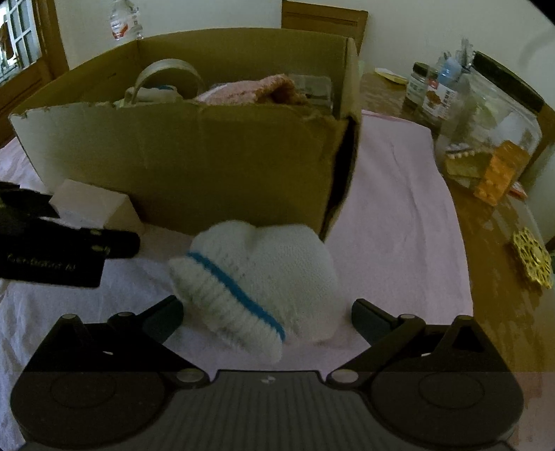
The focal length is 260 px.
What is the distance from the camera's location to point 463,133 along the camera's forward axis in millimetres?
222

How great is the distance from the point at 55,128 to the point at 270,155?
5.81 inches

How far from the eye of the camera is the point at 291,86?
0.140 metres

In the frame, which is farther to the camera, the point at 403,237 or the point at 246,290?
the point at 403,237

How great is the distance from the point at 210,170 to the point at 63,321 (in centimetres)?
9.0

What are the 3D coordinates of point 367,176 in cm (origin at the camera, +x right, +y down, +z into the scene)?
(8.2, -4.6, 22.8)

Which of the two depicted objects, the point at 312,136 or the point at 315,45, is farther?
the point at 315,45

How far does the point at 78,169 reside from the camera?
147 millimetres

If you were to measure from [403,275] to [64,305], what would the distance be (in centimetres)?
23.9

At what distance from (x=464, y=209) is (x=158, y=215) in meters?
0.274

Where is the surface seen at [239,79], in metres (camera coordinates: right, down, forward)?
(-0.044, -0.177, 0.279)

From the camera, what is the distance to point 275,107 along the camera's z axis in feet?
0.285

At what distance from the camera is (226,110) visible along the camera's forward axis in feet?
0.298

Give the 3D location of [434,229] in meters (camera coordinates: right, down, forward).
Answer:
(0.132, 0.002, 0.192)

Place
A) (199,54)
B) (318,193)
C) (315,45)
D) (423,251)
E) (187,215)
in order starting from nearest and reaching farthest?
(318,193) < (187,215) < (423,251) < (315,45) < (199,54)

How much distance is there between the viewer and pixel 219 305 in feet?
0.346

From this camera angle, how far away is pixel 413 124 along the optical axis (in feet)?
1.018

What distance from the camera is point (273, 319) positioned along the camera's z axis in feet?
0.360

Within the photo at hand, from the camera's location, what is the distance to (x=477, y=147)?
21.0 cm

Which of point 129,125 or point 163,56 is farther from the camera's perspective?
point 163,56

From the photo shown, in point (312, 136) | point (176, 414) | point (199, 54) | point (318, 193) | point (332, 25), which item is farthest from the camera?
point (332, 25)

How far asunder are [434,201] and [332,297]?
0.531 ft

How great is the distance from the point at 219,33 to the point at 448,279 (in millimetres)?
335
